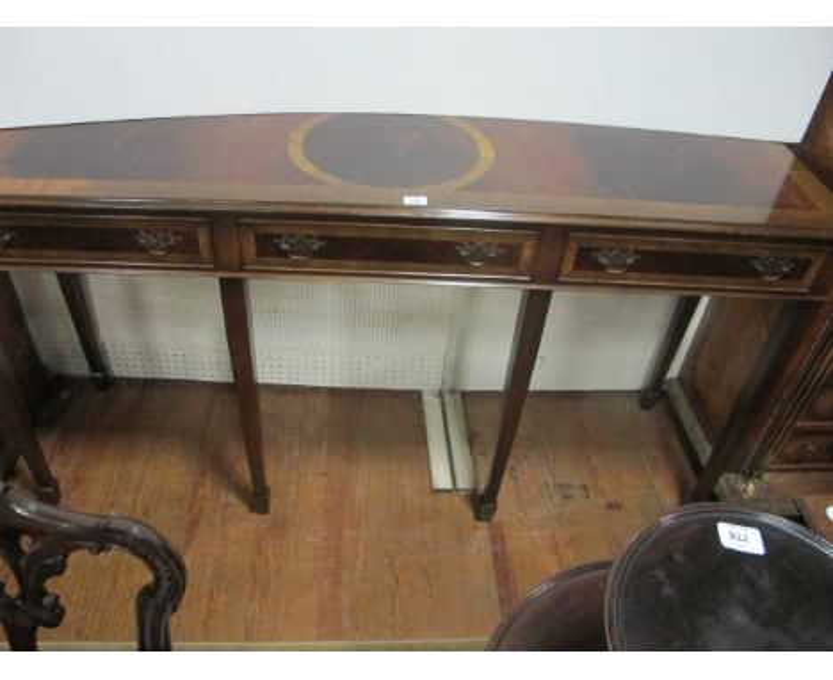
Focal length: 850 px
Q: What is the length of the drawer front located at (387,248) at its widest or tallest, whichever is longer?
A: I'd guess 1.8 feet.
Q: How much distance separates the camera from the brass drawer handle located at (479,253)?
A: It's 5.3 feet away.
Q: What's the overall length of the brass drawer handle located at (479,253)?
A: close to 0.3 feet
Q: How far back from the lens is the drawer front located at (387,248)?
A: Roughly 5.2 feet from the viewpoint.
